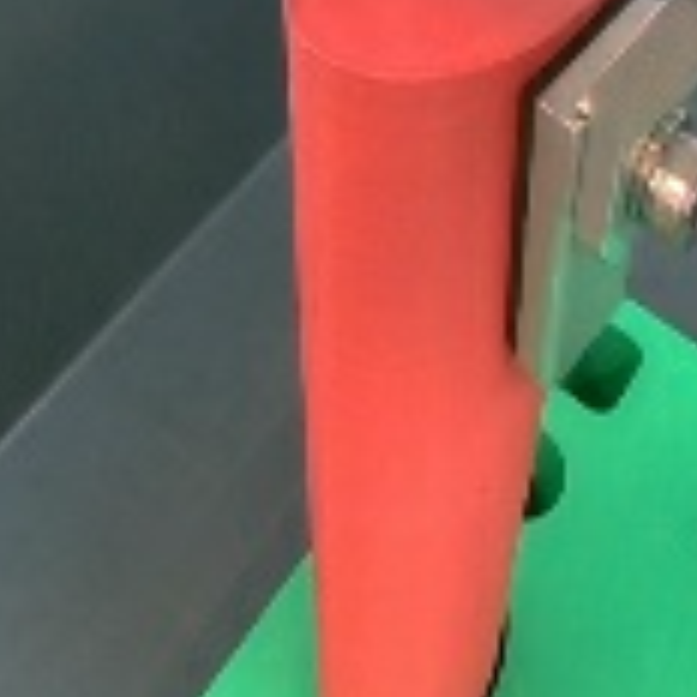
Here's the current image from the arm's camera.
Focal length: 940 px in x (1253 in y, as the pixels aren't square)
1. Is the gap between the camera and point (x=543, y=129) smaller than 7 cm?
no
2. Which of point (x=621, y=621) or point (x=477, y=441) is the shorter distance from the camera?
point (x=477, y=441)
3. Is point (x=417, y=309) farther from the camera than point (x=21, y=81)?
no
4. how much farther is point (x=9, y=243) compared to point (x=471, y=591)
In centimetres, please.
15.9 cm
